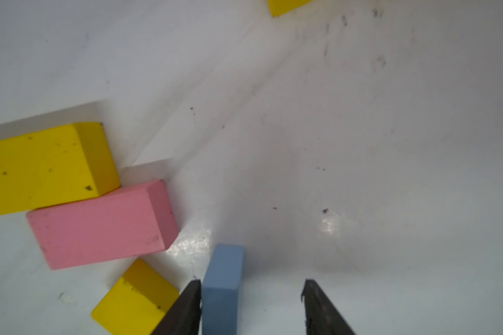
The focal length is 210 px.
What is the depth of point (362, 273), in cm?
10.9
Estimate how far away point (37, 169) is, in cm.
8.8
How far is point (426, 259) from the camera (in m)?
0.105
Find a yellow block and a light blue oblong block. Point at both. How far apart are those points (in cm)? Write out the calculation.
Yellow block: pixel (51, 167), depth ≈ 8.7 cm
Light blue oblong block: pixel (221, 283), depth ≈ 8.3 cm
Offset in the image plane ≈ 8.4 cm
Depth offset = 8.7 − 8.3 = 0.4 cm
Total distance = √(offset in the image plane² + depth offset²) = √(8.4² + 0.4²) = 8.4 cm
